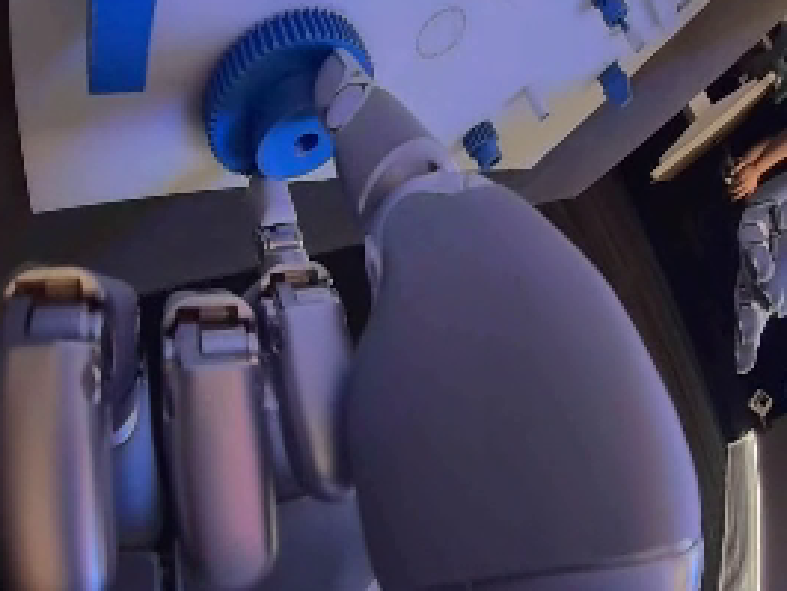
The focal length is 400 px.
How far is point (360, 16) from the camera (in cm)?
12.4
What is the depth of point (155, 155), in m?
0.129
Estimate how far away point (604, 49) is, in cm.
22.7
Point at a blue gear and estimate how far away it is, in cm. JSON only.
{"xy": [283, 93], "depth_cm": 11.6}
